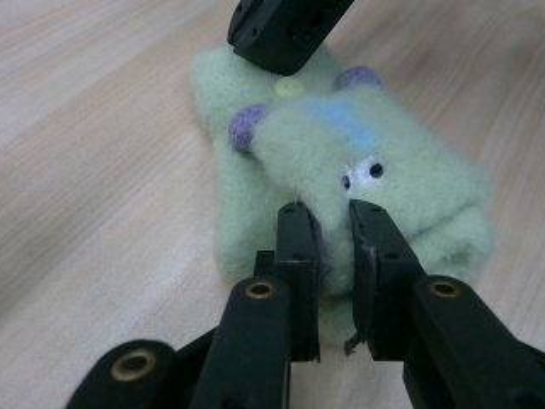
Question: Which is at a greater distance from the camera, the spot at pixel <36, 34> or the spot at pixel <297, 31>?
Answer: spot at pixel <36, 34>

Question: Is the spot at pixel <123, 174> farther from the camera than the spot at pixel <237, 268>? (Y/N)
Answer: Y.

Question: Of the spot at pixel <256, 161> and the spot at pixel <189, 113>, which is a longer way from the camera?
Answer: spot at pixel <189, 113>

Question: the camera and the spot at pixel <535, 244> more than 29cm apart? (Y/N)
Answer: N.

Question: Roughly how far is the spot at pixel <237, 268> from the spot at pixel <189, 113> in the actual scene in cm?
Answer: 7.4

